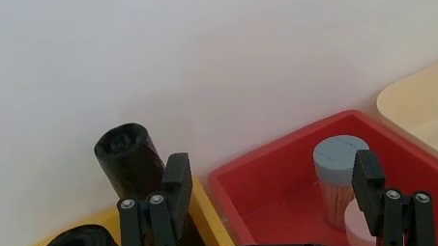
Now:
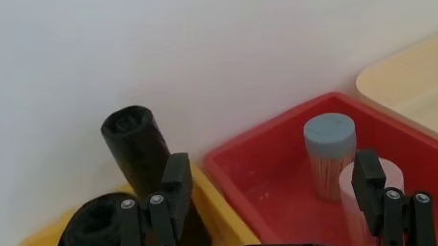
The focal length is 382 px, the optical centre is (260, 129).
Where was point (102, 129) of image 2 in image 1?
[96, 149]
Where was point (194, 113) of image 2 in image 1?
[199, 129]
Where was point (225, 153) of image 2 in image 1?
[230, 172]
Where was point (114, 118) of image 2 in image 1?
[109, 136]
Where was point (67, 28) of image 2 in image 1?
[66, 40]
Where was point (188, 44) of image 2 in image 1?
[193, 58]
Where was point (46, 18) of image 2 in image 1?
[45, 30]
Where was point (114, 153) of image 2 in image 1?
[106, 174]
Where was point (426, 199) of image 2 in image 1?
on the gripper
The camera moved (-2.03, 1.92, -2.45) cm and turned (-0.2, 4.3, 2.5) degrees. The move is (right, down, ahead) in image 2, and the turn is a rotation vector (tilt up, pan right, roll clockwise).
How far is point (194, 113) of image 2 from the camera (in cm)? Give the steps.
In image 1: (199, 129)
Lens distortion: small
Without the rotation = (199, 129) rotated by (0.2, -4.3, -2.5) degrees = (169, 131)
Disparity in x = 169 - 194 = -25 px
Pixels from centre = 169 - 260 = -91 px
Depth = (focal length · move right - pixels from centre · move ahead) / disparity = (382 · (-2.03) - (-91) · (-2.45)) / (-25) = (-775.46 - 222.95) / (-25) = -998.41 / (-25) = 39.9 cm
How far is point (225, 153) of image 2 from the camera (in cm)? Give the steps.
In image 1: (230, 172)
Lens distortion: small
Without the rotation = (230, 172) rotated by (0.2, -4.3, -2.5) degrees = (203, 173)
Disparity in x = 203 - 225 = -22 px
Pixels from centre = 203 - 260 = -57 px
Depth = (focal length · move right - pixels from centre · move ahead) / disparity = (382 · (-2.03) - (-57) · (-2.45)) / (-22) = (-775.46 - 139.65) / (-22) = -915.11 / (-22) = 41.6 cm
